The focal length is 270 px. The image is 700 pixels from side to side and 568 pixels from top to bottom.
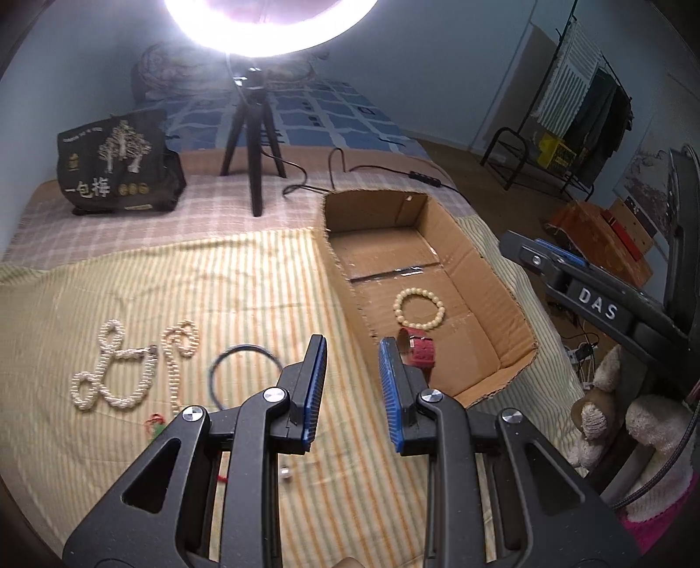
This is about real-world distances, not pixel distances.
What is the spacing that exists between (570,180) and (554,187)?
0.732ft

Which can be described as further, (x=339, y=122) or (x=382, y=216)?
(x=339, y=122)

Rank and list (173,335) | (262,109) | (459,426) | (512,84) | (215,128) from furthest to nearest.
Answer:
(512,84)
(215,128)
(262,109)
(173,335)
(459,426)

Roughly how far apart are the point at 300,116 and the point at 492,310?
729 millimetres

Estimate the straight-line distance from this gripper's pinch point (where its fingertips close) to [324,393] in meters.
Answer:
0.118

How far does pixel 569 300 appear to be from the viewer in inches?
3.62

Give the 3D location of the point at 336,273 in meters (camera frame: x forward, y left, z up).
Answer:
(0.254, 0.014, 0.002)

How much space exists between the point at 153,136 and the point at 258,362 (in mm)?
310

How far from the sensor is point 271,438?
6.3cm

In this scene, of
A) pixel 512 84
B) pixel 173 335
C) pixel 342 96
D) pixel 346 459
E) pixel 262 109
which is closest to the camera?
pixel 346 459

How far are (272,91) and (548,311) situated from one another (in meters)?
1.413

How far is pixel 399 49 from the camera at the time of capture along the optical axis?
117.4cm

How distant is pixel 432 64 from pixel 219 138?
1.537 m

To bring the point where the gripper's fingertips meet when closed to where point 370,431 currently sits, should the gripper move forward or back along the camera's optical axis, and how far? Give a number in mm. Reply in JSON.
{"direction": "forward", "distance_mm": 77}

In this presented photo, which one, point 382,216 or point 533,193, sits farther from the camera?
point 533,193

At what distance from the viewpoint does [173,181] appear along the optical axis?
0.309 m

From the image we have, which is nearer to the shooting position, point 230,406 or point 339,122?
point 230,406

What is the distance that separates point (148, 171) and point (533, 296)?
2.003 ft

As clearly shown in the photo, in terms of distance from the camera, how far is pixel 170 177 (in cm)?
29.8

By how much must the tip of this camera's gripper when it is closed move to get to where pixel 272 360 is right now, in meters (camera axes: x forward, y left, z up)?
(0.099, 0.071, -0.043)

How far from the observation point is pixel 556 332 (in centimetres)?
34.1

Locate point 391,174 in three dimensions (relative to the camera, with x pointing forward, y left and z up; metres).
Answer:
(0.515, -0.082, 0.205)

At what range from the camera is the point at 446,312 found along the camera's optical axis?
0.308 metres

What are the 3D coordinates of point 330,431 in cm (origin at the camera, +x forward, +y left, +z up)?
(20.1, 1.7, -13.3)

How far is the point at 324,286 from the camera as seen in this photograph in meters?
0.296

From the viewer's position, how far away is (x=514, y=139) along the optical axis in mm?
1681

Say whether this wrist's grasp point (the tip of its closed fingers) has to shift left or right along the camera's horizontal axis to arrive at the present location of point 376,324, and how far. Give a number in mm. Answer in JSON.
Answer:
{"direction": "right", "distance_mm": 26}
